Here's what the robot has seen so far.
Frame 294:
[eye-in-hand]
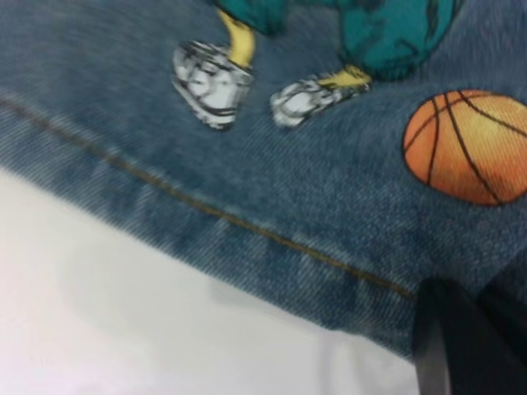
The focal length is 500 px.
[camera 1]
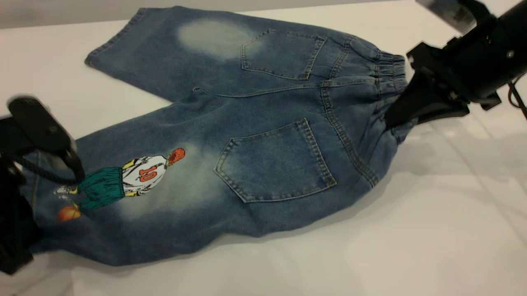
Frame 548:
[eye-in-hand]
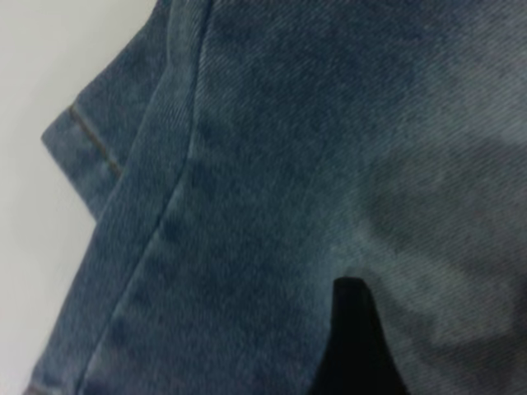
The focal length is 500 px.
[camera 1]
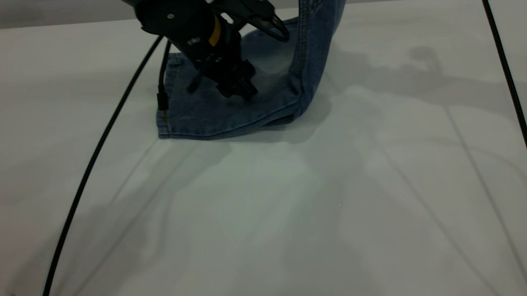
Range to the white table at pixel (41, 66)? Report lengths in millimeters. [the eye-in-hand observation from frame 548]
178mm

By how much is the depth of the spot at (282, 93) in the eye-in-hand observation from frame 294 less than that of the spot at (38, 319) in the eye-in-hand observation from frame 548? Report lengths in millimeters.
49mm

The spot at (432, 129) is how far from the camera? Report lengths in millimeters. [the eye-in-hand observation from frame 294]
122mm

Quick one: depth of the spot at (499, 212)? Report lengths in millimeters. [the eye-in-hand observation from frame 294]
122mm

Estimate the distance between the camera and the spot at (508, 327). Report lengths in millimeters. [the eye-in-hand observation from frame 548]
130mm

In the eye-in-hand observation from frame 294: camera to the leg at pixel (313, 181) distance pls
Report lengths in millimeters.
128mm

